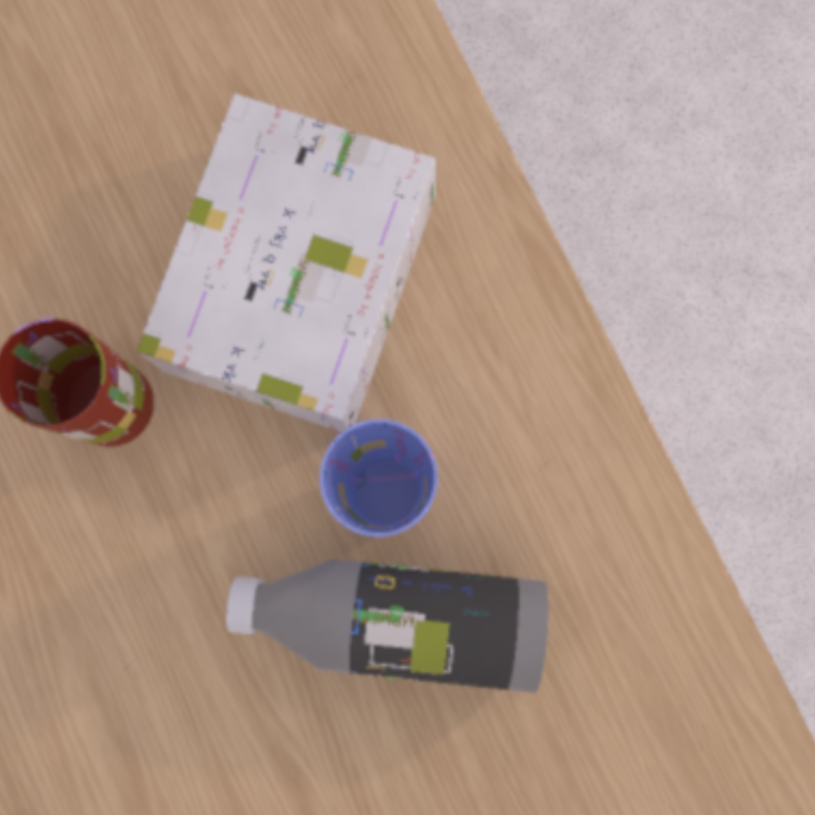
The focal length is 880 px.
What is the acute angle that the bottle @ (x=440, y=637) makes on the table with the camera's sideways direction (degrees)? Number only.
6
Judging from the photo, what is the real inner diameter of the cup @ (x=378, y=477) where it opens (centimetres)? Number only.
5.4
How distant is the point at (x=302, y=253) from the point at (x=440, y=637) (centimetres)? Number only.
21.7
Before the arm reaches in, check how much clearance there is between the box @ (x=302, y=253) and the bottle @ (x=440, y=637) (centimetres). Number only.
7.3
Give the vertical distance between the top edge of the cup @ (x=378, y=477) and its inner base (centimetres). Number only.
8.2
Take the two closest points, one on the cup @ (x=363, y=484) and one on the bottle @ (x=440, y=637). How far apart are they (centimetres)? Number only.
1.9
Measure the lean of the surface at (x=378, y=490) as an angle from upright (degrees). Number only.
90
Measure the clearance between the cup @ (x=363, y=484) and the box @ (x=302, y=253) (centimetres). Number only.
1.6
